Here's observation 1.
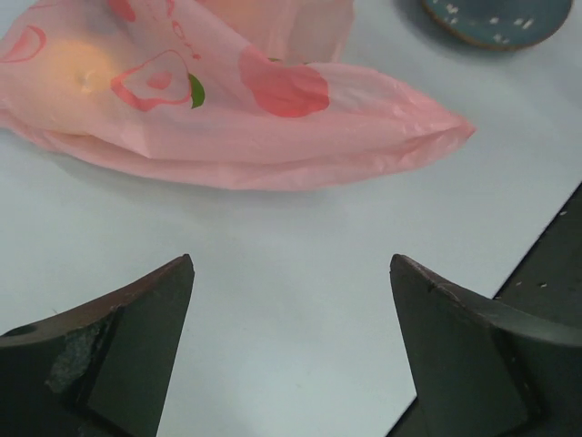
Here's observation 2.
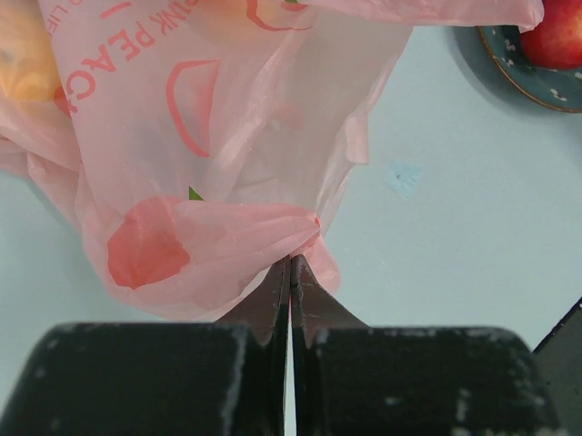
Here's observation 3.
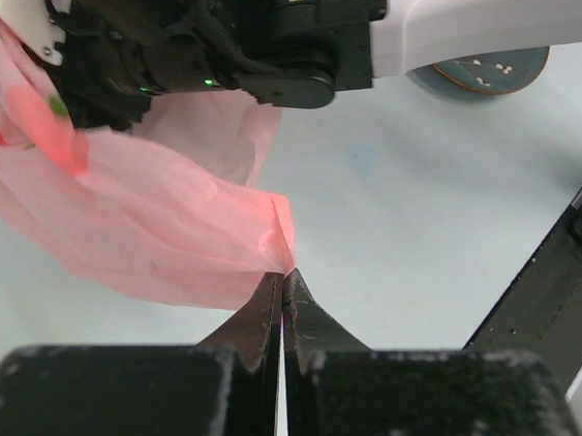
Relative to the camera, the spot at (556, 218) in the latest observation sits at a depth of five hundred three millimetres.
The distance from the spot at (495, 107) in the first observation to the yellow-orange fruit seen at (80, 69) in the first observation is four hundred fifty-seven millimetres.
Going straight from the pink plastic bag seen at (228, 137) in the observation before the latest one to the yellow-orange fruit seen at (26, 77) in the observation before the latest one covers one hundred fifty-five millimetres.
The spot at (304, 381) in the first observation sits three hundred fifty-eight millimetres from the camera.
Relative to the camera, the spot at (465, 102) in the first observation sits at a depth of four hundred thirty-three millimetres.
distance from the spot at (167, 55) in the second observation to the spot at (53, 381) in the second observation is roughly two hundred ninety-nine millimetres
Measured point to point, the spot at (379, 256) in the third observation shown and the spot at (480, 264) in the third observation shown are one hundred twenty-six millimetres apart.
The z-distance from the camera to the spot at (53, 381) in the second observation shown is thirty-one millimetres.
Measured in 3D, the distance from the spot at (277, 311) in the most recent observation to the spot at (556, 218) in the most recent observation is five hundred twenty millimetres.
